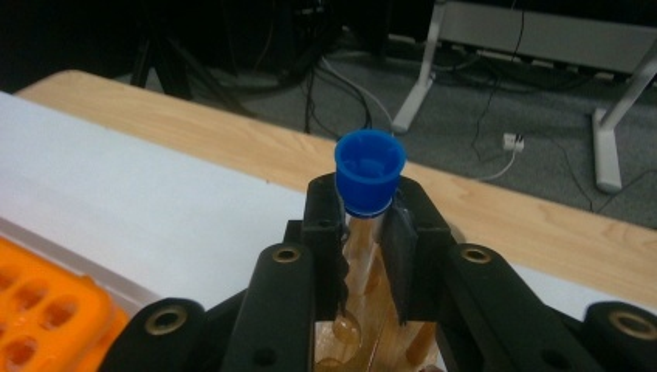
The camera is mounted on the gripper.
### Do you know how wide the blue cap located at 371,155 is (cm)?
1.2

